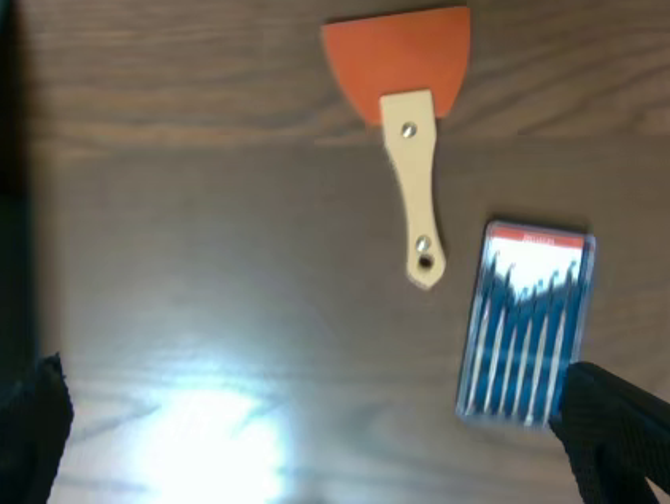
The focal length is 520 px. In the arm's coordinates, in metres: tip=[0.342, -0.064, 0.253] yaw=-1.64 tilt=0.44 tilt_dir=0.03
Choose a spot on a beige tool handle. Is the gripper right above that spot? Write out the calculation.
Beige tool handle: at (407, 107)
Spot straight below the gripper: (328, 271)
Offset right in the image: about 0.050 m
Offset up in the image: about 0.109 m
Image right, in the arm's axes = (cos(yaw), sin(yaw)) = (cos(-1.64), sin(-1.64)) = (-0.069, -0.998)
Image up, in the arm's axes = (-sin(yaw), cos(yaw)) = (0.998, -0.069)
Move = offset right * image right + offset up * image up = 0.050 * (-0.069, -0.998) + 0.109 * (0.998, -0.069) = (0.105, -0.057) m
Target = tip + move = (0.342, -0.064) + (0.105, -0.057) = (0.447, -0.121) m
Length of the move = sqrt(0.105^2 + (-0.057)^2) = 0.119 m
Lined up (within 0.02 m)? 0.119 >= 0.02, so no
